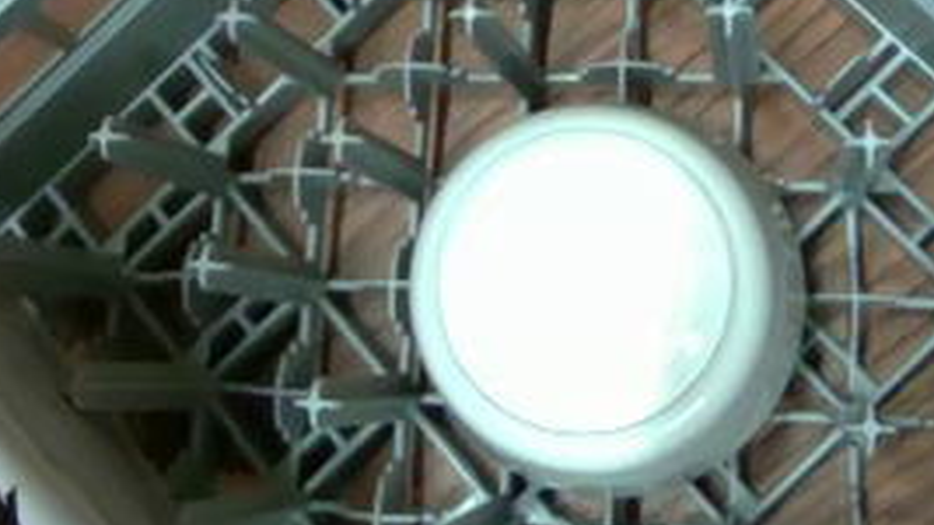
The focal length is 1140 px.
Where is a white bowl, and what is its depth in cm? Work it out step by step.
Location: (603, 299)
Edge pixels: (411, 299), (802, 299)
Size in the image = 802 - 411 = 391 px
Physical size ~ 10.6 cm
Depth = focal length * physical size / size in the image = 1140 * 10.6 / 391 = 30.9 cm
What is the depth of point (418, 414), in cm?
37.8
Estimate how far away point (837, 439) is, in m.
0.359
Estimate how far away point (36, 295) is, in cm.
38.7
